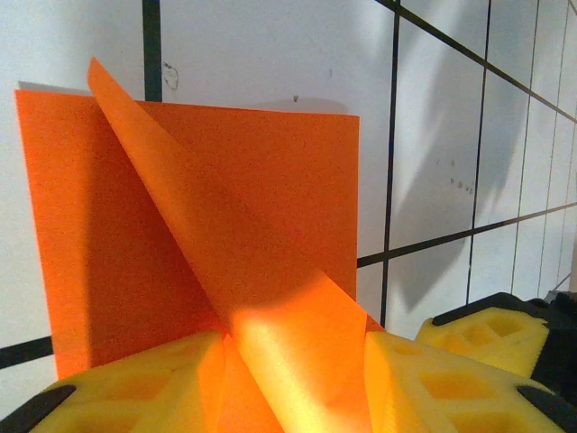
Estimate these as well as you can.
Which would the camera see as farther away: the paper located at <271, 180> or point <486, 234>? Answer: point <486, 234>
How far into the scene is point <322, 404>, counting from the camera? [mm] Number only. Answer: 89
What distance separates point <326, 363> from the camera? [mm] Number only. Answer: 88
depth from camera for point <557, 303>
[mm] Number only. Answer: 145
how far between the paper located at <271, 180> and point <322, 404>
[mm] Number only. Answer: 61
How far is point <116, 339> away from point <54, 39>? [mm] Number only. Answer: 62
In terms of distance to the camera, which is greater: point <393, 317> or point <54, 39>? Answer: point <393, 317>
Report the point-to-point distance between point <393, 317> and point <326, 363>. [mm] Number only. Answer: 85
